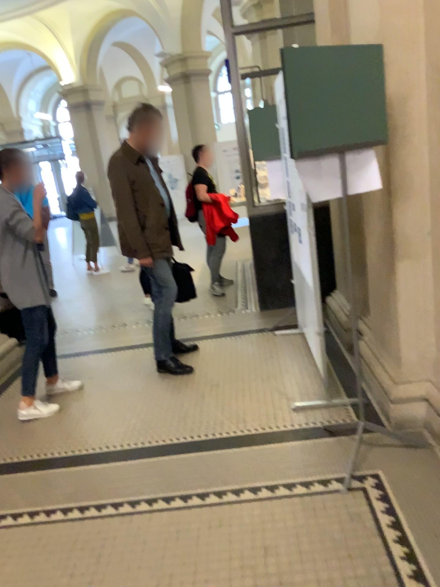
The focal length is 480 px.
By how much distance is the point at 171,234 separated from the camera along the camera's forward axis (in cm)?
378

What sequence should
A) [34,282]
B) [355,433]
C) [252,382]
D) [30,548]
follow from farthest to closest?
[252,382] → [34,282] → [355,433] → [30,548]

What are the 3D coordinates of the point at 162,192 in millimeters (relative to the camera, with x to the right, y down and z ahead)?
(-433, -739, 3615)

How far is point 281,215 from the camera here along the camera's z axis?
4.41 m

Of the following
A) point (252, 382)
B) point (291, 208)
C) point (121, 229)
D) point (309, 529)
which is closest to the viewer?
point (309, 529)

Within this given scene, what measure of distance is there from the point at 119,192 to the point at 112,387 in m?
1.40

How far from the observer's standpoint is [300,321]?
10.9 ft

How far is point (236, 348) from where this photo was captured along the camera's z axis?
156 inches

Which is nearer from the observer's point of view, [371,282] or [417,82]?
[417,82]

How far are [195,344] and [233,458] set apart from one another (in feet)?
5.82

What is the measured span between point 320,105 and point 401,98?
0.50 metres

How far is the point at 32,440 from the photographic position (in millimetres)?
2900

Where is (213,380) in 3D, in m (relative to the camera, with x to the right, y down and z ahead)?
(-0.05, 0.62, 3.40)

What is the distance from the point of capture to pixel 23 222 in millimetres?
2994

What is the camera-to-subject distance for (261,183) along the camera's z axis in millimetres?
3969

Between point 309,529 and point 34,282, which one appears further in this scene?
point 34,282

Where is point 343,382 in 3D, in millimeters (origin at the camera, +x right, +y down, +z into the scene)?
(779, 577, 3074)

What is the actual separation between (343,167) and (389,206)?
415mm

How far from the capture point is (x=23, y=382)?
125 inches

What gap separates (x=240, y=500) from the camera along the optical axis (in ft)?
7.02

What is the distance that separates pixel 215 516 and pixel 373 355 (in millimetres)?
1380

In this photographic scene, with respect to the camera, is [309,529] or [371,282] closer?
[309,529]

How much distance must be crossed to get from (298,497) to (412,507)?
47 centimetres
